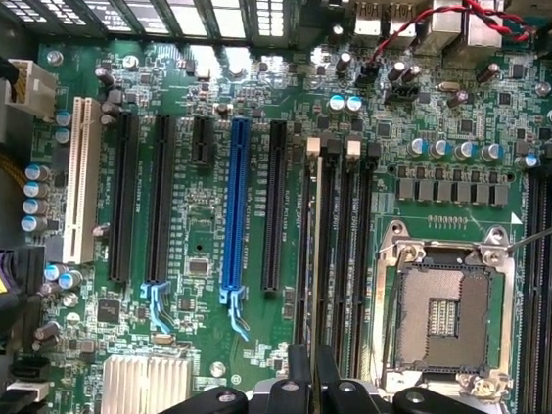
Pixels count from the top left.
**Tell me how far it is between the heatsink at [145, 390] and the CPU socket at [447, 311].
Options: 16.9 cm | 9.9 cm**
16.9 cm

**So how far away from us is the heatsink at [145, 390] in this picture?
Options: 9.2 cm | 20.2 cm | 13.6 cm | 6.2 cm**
20.2 cm

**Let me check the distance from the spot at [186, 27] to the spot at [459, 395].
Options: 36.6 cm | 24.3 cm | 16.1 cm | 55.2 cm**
24.3 cm

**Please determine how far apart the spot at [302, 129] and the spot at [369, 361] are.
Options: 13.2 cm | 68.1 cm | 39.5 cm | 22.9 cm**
13.2 cm

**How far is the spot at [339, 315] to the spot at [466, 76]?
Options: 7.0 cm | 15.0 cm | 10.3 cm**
15.0 cm

